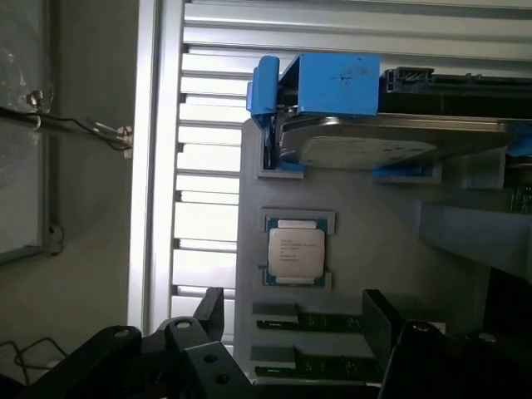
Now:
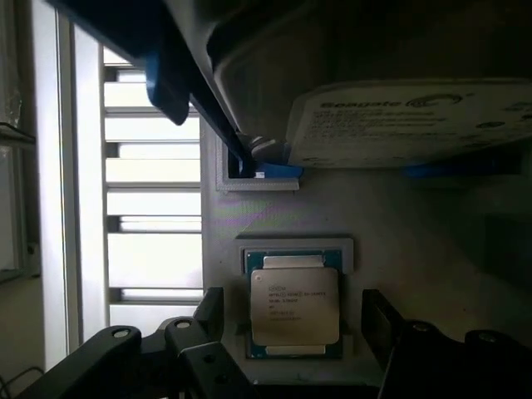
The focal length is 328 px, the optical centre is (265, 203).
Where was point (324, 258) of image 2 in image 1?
[316, 223]
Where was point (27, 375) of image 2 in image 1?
[39, 345]
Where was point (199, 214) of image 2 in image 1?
[237, 193]
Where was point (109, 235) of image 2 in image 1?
[176, 203]
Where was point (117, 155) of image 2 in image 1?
[182, 151]
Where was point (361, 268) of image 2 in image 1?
[339, 232]
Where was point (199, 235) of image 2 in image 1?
[237, 206]
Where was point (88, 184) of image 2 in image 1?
[164, 168]
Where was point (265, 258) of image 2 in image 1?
[279, 221]
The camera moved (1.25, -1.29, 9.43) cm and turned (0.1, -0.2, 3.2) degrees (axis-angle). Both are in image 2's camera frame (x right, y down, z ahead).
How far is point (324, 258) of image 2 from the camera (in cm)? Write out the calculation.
Same point in image 1: (316, 223)
Lens distortion: small
With the camera's turn undone = (316, 223) rotated by (-0.1, 0.2, -3.2) degrees = (318, 221)
Disparity in y = 221 - 258 = -37 px
Pixels from centre = 221 - 203 = 18 px
Depth = (focal length * move down - pixels from centre * move ahead) / disparity = (328 * (-1.29) - 18 * 9.43) / (-37) = (-423.12 - 169.74) / (-37) = -592.86 / (-37) = 16.0 cm
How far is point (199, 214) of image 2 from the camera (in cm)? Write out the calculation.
Same point in image 1: (237, 193)
Lens distortion: small
With the camera's turn undone = (237, 193) rotated by (-0.1, 0.2, -3.2) degrees = (238, 195)
Disparity in x = 238 - 199 = 39 px
Pixels from centre = 238 - 265 = -27 px
Depth = (focal length * move right - pixels from centre * move ahead) / disparity = (328 * 1.25 - (-27) * 9.43) / 39 = (410 - (-254.61)) / 39 = 664.61 / 39 = 17.0 cm
